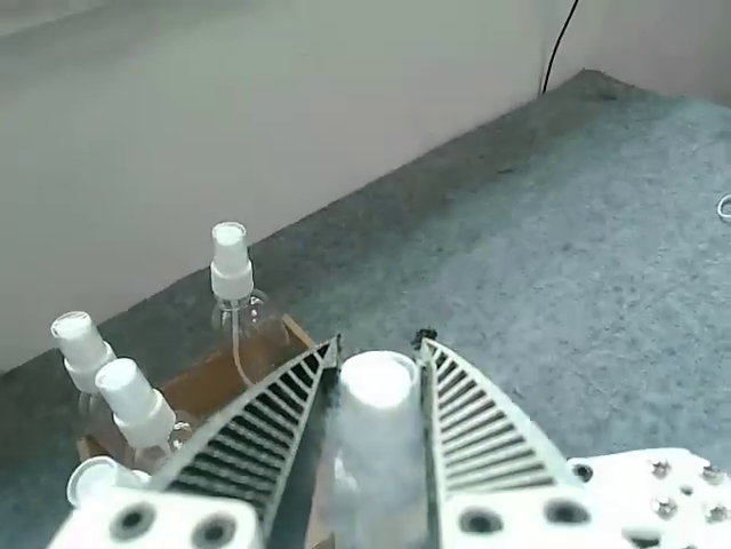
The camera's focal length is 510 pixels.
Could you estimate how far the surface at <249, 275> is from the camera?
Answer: Approximately 0.293 m.
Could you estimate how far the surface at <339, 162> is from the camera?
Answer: Approximately 0.542 m.
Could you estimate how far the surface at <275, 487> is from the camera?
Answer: Approximately 0.088 m.
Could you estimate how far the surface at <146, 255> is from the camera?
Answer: Approximately 0.466 m.
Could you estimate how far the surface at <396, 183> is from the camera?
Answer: Approximately 0.568 m.
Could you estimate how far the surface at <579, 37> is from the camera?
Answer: Approximately 0.666 m.
